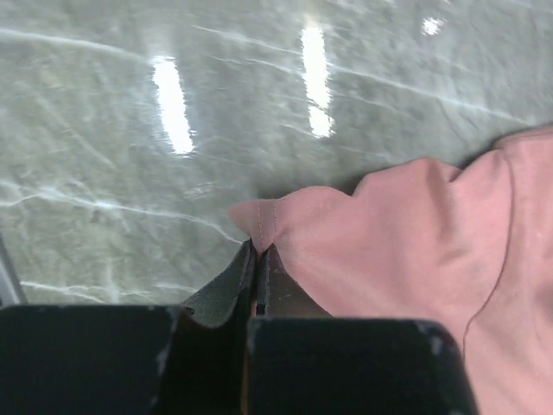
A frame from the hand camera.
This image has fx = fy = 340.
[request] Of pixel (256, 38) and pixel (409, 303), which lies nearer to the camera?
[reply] Going with pixel (256, 38).
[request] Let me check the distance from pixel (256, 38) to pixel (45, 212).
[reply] 14.7 cm or so.
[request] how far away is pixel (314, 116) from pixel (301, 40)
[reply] 3.7 cm or so.
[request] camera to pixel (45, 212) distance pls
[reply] The camera is 18.5 cm from pixel (45, 212).
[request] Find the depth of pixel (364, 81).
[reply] Depth: 17.2 cm.
